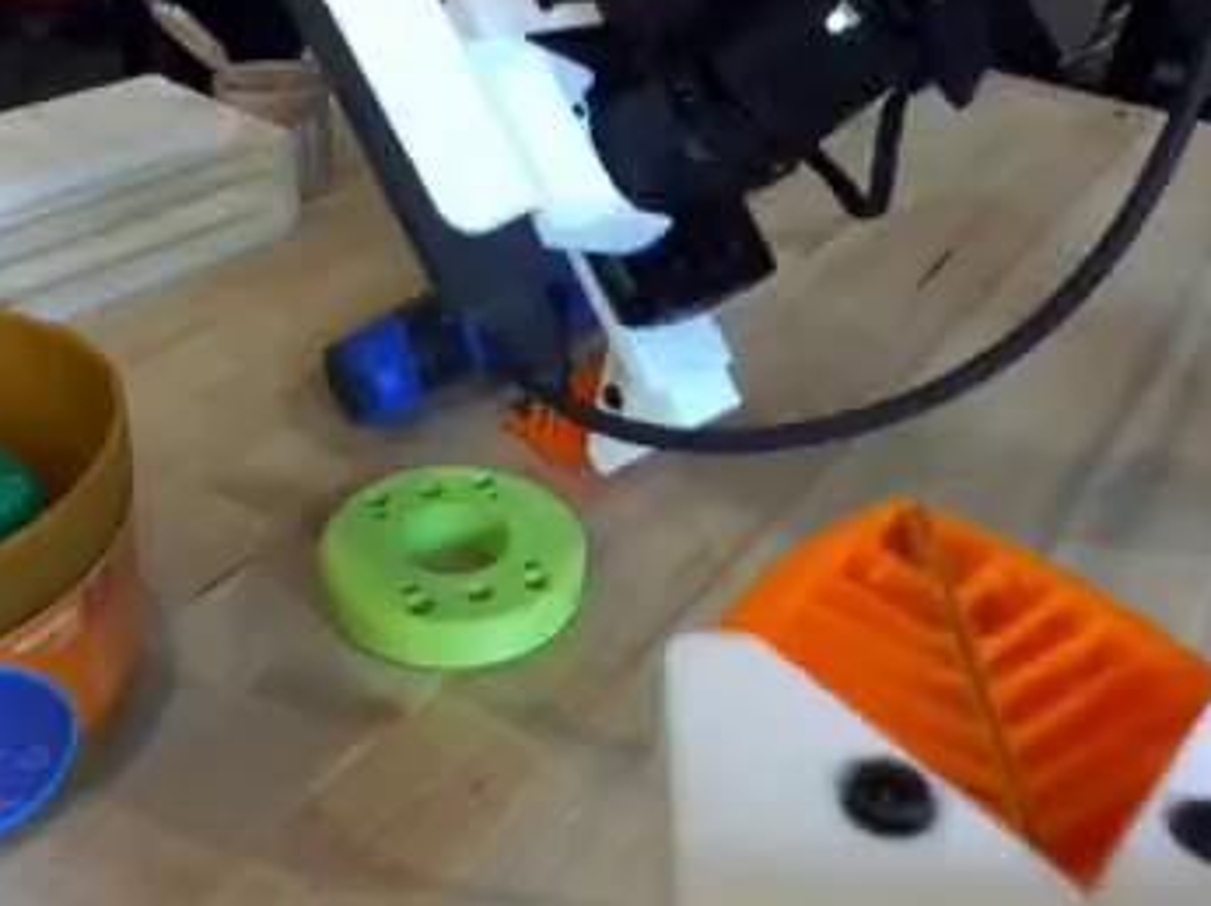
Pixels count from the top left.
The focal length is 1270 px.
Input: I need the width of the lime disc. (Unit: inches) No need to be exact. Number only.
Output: 3
